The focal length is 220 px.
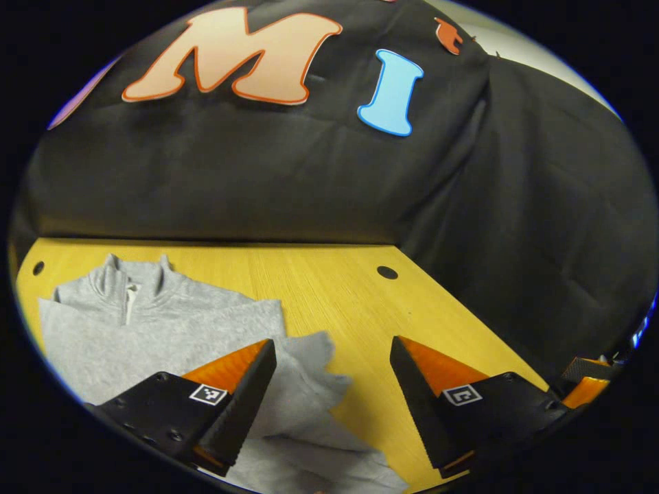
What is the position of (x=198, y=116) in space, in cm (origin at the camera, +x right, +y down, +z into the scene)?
(-21.4, -24.1, 24.9)

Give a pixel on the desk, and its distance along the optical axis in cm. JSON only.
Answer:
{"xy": [342, 294], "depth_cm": 39.0}

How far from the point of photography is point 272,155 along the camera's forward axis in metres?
0.344

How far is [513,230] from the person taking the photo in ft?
1.344

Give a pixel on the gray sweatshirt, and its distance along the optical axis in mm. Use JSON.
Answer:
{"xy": [171, 330], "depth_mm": 205}

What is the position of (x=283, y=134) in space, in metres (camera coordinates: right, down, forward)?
(-0.081, -0.222, 0.329)

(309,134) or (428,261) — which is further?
(428,261)

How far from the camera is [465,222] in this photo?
1.766 ft

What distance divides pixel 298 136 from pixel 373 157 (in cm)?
16.7

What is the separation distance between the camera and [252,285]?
340mm

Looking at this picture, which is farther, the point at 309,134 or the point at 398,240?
the point at 398,240

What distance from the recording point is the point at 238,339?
8.79 inches

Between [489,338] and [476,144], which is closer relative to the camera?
[489,338]

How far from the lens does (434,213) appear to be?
583mm

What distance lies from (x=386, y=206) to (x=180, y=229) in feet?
1.491

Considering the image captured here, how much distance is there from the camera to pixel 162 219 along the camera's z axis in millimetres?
313

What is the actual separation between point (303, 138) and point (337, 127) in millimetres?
71

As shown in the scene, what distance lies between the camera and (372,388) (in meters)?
0.221

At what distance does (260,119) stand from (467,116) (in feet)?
1.757
